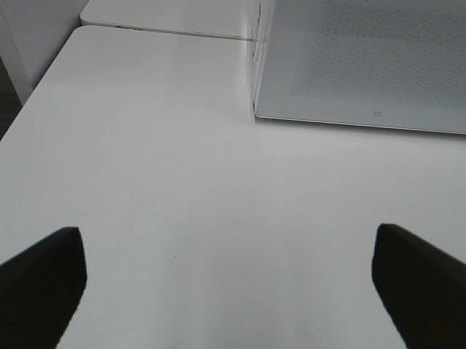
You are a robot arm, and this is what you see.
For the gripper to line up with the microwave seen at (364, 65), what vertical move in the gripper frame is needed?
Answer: That's 23mm up, gripper frame.
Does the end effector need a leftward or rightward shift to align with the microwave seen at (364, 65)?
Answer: Right, that's it.
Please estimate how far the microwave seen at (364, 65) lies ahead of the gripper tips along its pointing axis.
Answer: 342mm in the pointing direction.
